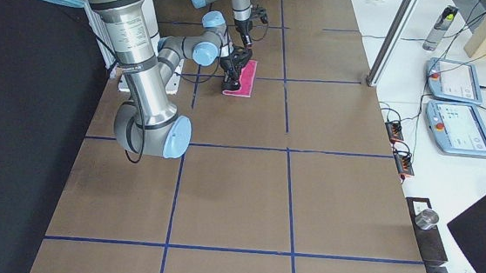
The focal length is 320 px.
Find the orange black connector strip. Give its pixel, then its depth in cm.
(403, 163), 128.5 cm
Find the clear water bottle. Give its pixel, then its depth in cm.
(440, 27), 166.6 cm
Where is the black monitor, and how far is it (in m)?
(480, 229), 0.884 m
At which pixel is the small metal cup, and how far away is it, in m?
(425, 219), 1.092 m
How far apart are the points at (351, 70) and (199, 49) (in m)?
0.818
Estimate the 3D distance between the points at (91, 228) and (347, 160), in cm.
94.3
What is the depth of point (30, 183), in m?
1.086
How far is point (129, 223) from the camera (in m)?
1.069
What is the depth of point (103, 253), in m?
1.011
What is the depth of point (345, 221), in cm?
107.7
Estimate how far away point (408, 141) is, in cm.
139.8
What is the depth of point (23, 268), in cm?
109.7
